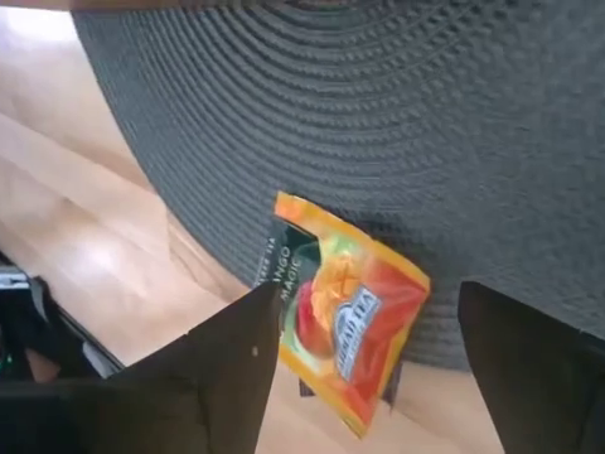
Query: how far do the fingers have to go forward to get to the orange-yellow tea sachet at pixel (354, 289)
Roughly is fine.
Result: 0.03 m.
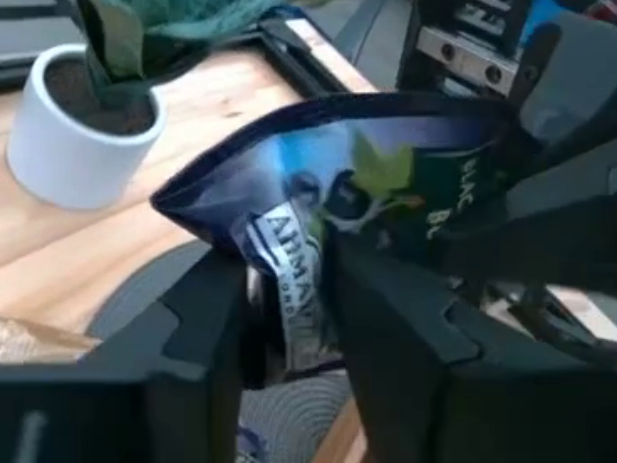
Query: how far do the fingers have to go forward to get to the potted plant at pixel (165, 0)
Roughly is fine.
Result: 0.20 m.
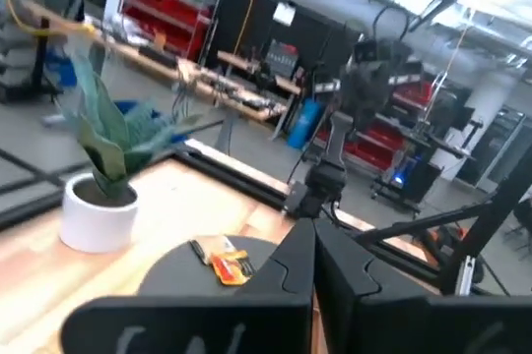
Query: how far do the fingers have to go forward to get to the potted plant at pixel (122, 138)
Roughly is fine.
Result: 0.28 m.
